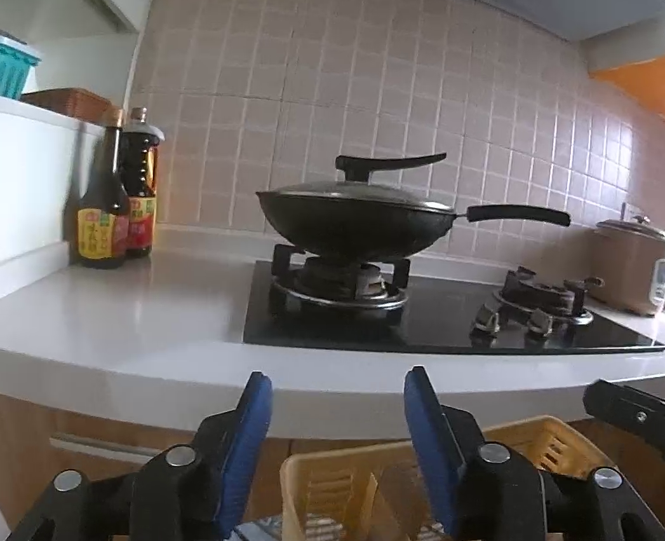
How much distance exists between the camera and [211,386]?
0.960 feet

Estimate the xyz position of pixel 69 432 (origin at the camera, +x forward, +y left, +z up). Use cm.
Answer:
(29.1, 25.6, -15.3)

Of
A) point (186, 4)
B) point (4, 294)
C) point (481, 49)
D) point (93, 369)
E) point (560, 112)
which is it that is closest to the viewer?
point (93, 369)

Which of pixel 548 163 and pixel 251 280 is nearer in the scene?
pixel 251 280

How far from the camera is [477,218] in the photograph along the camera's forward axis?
1.875 ft

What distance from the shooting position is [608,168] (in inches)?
38.41

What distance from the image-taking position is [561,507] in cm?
5.8

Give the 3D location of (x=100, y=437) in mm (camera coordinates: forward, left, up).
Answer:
(295, 220, -154)

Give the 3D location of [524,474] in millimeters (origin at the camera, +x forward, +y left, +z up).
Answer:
(66, -40, -42)

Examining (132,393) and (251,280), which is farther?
(251,280)

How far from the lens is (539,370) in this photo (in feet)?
1.307

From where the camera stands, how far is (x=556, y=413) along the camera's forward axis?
363 millimetres

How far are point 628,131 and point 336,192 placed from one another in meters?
1.150

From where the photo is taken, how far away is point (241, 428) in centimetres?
9.2

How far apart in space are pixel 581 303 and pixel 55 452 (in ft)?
2.698

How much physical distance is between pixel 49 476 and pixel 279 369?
301mm

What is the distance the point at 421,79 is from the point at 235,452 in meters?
0.941

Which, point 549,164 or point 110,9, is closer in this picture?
point 110,9

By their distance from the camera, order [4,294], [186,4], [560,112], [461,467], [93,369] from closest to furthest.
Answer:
[461,467], [93,369], [4,294], [186,4], [560,112]

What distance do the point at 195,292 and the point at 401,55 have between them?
715 millimetres

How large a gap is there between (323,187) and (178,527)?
48.7cm

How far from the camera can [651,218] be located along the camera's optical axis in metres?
1.044

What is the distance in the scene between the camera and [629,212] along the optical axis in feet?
3.350
